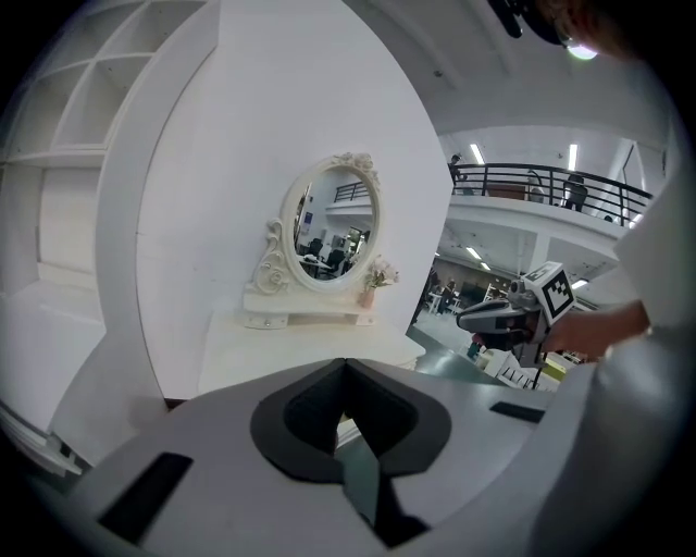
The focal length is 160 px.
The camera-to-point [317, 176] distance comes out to 630 millimeters.
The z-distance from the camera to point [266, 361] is 449 millimeters.
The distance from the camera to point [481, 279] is 5244 millimeters.
